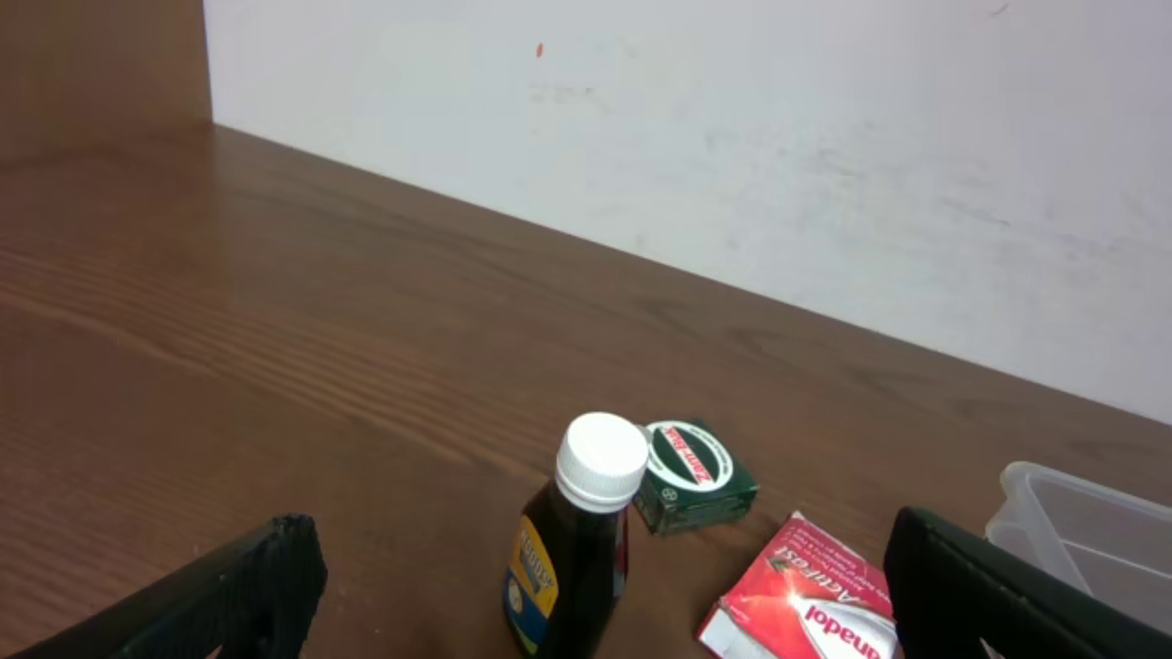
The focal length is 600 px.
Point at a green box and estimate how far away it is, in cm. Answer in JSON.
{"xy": [698, 491], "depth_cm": 31.5}
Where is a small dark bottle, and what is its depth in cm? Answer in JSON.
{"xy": [568, 559], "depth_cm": 20.8}
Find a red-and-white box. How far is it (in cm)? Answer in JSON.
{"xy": [803, 610], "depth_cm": 25.5}
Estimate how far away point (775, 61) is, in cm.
50.7
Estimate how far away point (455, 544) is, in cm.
28.5
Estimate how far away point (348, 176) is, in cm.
62.1
